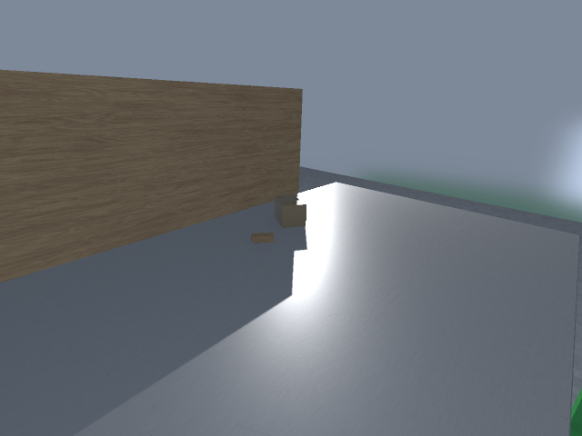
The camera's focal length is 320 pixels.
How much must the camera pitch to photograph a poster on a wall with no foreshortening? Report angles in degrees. 21 degrees
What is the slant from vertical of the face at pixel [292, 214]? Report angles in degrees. 0 degrees
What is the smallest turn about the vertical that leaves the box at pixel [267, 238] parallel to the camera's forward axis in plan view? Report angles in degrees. 80 degrees
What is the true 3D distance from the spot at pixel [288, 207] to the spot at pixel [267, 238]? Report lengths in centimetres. 15 cm
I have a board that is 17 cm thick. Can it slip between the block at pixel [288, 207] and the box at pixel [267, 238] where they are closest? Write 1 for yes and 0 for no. 0
